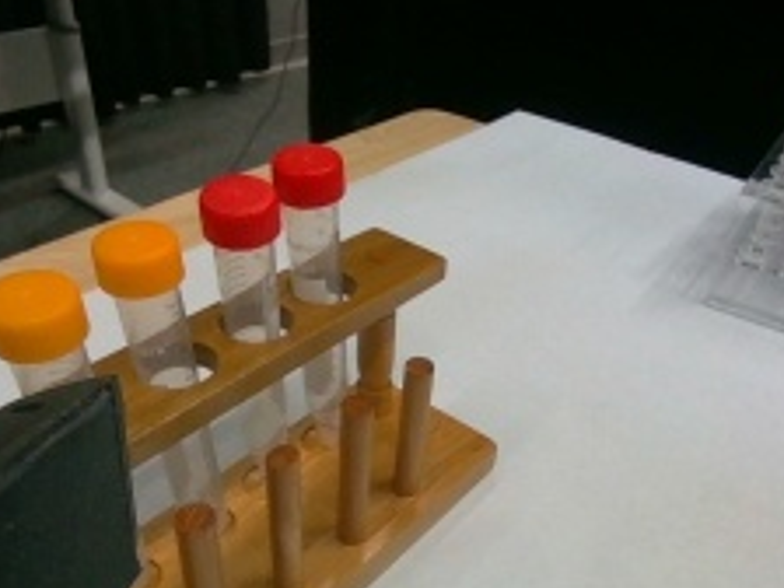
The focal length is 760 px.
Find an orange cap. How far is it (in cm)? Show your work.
Location: (29, 306)
Opposite edges: (21, 271), (44, 363)
Size in the image = √((44 - 21)² + (363 - 271)²) = 95 px
Physical size ≈ 2.1 cm
Depth = focal length · physical size / size in the image = 760 · 2.1 / 95 = 16.8 cm
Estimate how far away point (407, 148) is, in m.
0.636
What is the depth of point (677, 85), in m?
1.024
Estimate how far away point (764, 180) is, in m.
0.409
